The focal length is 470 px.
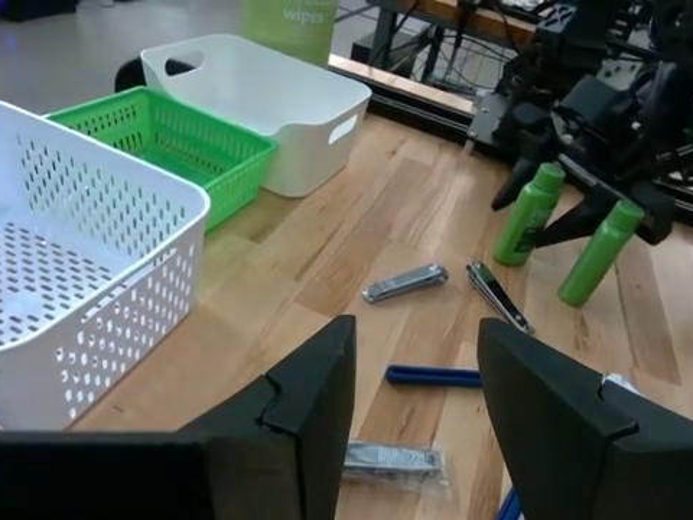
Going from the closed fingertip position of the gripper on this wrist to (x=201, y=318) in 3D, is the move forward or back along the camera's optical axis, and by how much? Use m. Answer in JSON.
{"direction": "forward", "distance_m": 0.215}

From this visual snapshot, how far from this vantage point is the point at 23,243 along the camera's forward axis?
1.127 ft

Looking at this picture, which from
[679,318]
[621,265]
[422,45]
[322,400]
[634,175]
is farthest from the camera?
[422,45]

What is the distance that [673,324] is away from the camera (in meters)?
0.407

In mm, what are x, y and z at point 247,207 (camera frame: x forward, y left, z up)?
(428, 88, 47)

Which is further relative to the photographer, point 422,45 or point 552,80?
point 422,45

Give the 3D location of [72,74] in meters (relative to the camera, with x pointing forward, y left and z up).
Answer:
(2.487, 1.401, 0.953)

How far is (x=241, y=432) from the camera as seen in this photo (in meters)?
0.059

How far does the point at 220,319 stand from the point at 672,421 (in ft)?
0.971

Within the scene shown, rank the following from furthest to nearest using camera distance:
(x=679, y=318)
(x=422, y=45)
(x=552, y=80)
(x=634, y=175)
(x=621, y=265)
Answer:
(x=422, y=45) > (x=552, y=80) > (x=621, y=265) > (x=679, y=318) > (x=634, y=175)

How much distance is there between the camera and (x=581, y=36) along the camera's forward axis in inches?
19.31

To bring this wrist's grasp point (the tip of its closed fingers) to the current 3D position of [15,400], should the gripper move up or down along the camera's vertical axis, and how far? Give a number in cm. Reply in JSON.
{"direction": "down", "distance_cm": 4.1}

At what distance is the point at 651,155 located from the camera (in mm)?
349

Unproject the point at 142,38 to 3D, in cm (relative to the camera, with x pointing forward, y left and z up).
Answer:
(303.8, 128.7, 140.2)

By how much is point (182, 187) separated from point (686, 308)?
462 millimetres

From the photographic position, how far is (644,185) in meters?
0.360

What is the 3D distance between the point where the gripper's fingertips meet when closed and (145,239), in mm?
268

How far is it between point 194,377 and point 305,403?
24.2 centimetres

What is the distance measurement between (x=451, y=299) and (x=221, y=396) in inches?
7.67

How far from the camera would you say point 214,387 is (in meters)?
0.283

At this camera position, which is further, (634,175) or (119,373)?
(634,175)

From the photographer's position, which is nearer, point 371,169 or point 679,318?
point 679,318

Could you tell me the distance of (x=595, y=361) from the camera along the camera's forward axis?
1.162 feet

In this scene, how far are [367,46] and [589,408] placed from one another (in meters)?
2.318

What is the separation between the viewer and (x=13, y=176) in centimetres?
34.7

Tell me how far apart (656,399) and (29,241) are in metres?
0.473

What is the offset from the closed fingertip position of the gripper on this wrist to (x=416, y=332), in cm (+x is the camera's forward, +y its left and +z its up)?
(23.7, -3.5, -3.4)
